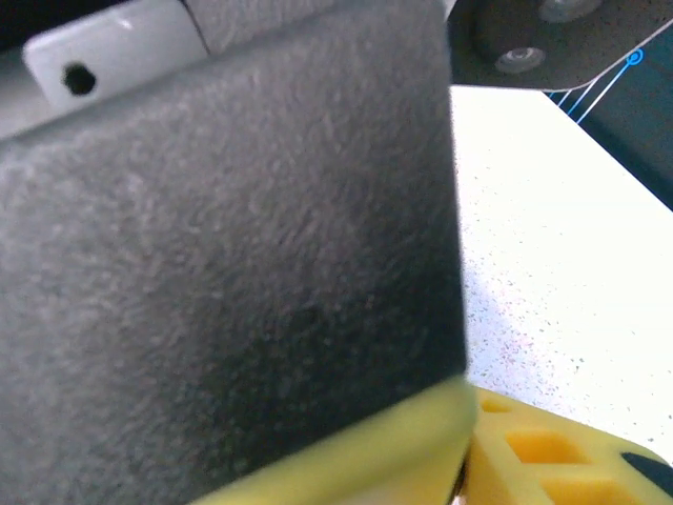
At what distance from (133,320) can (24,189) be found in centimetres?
1.6

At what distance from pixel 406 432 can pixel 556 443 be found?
0.108 ft

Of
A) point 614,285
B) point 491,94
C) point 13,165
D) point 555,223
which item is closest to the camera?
point 13,165

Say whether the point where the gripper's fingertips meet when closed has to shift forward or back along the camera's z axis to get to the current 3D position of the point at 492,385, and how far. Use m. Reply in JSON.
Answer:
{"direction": "forward", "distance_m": 0.220}

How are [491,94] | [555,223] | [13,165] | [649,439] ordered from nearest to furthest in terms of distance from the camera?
1. [13,165]
2. [649,439]
3. [555,223]
4. [491,94]

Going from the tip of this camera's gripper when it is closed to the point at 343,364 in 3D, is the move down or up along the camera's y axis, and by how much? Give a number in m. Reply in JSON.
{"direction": "up", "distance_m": 0.022}

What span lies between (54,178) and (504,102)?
1.888 ft

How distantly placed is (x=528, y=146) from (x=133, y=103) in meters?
0.520

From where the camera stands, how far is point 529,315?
354 millimetres

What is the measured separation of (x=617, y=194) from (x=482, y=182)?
173 mm

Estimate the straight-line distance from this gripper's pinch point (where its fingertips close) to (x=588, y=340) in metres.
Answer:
0.339

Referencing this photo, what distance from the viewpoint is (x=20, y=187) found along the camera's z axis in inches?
1.46

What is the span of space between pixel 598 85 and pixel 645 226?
0.651 ft

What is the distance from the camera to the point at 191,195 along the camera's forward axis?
4.2 centimetres

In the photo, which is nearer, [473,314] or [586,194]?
[473,314]

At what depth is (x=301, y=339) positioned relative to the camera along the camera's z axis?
4.7 cm

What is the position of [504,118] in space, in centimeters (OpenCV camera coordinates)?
(20.5, -17.1, 50.6)

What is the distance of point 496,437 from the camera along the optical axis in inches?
2.59

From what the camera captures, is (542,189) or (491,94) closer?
(542,189)

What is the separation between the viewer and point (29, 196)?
38mm

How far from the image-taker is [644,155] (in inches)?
19.84

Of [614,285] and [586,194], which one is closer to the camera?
[614,285]

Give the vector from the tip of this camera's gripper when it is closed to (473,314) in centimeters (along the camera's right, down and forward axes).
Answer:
(11.2, 1.3, 25.1)

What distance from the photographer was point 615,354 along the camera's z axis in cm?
35.0

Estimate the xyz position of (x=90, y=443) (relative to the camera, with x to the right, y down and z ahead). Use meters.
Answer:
(-0.026, 0.020, 0.043)

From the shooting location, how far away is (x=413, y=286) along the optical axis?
50 mm

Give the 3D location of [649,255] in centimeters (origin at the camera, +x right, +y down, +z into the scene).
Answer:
(32.5, -0.2, 42.5)
